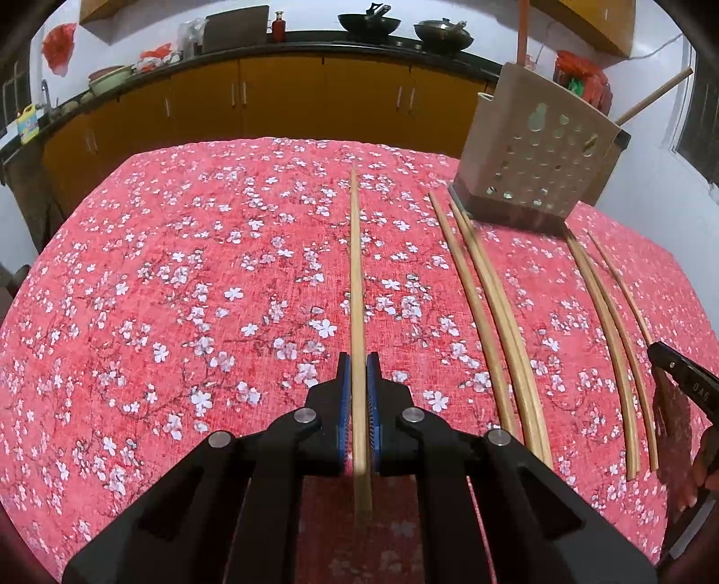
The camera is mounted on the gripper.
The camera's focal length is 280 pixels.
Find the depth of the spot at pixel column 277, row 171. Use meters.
0.243 meters.
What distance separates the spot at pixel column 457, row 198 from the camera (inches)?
9.5 inches.
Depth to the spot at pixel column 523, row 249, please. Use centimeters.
21.2 centimeters.
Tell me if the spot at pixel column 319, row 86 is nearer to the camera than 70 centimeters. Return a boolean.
False
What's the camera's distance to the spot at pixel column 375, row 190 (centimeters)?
23.7 centimeters.
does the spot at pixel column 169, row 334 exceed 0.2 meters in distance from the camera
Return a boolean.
False
